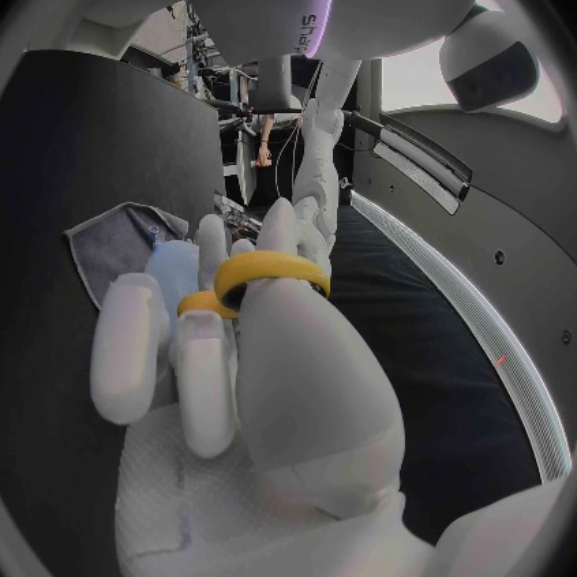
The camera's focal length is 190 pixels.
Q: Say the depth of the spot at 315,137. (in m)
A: The camera is 0.428 meters from the spot at 315,137.
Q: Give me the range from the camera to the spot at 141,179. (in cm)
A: 23.9 centimeters.
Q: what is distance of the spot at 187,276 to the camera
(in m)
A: About 0.218 meters.
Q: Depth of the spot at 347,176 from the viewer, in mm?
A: Close to 2753 millimeters.
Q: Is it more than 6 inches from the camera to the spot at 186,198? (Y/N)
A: Y
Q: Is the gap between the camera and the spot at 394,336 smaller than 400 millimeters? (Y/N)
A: N
